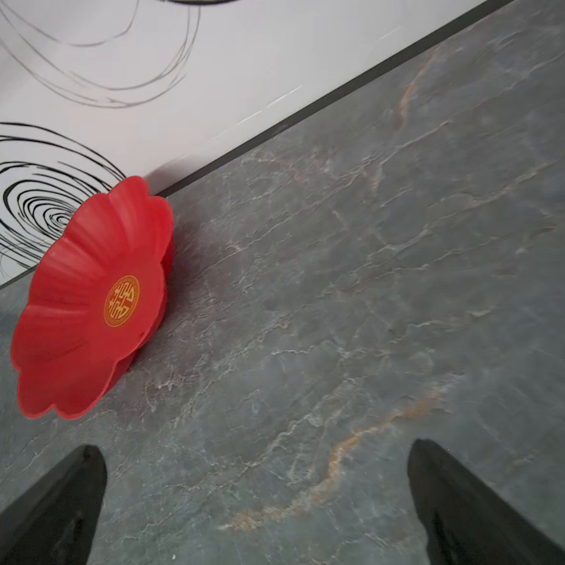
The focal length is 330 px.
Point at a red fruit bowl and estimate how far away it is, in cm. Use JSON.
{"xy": [97, 294], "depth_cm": 42.3}
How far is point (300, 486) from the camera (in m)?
0.21
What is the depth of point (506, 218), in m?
0.21
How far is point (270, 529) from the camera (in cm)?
21.5
